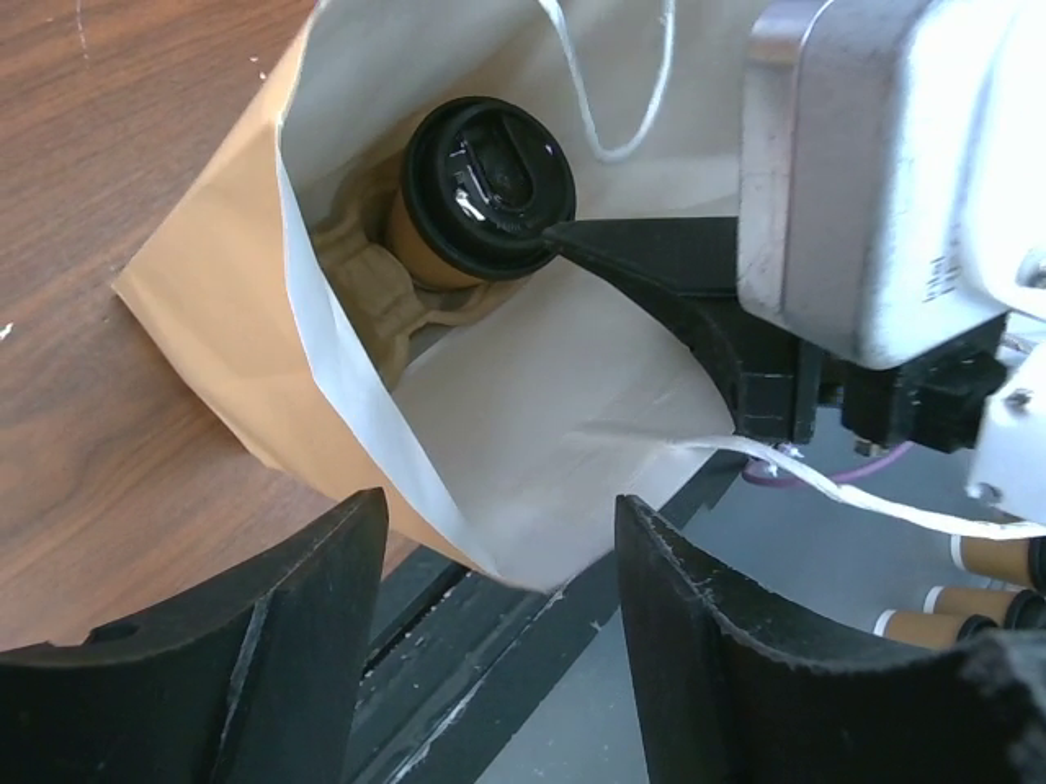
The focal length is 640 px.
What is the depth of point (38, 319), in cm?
30.8
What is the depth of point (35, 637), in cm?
30.2
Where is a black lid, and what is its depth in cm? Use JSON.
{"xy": [487, 180], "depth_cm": 31.0}
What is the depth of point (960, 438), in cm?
8.5
